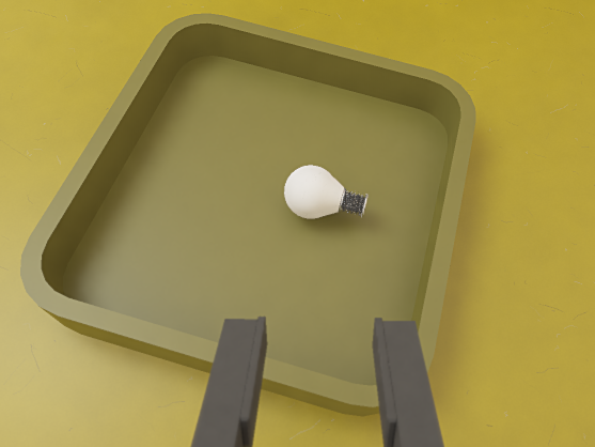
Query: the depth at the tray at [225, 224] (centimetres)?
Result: About 24.4 centimetres
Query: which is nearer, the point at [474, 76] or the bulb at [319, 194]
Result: The bulb at [319, 194]
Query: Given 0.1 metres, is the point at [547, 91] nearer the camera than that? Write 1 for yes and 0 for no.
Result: 0
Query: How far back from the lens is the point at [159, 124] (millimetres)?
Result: About 273 millimetres
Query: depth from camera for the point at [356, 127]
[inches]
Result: About 10.9 inches
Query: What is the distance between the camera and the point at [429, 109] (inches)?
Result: About 11.0 inches
